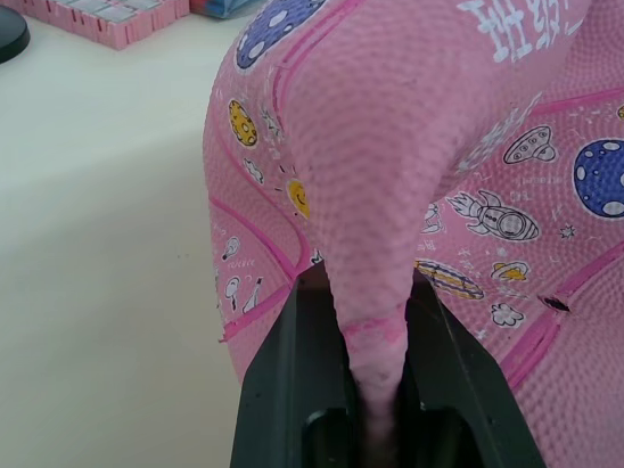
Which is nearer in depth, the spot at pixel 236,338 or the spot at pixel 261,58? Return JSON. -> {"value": "spot at pixel 261,58"}
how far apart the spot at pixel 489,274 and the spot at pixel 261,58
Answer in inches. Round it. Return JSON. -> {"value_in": 3}
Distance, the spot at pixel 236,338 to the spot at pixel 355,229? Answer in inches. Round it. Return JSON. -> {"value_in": 3}
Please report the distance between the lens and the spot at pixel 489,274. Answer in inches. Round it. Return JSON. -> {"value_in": 5}
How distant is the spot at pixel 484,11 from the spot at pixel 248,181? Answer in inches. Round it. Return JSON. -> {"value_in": 3}
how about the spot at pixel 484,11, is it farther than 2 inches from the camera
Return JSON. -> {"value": true}
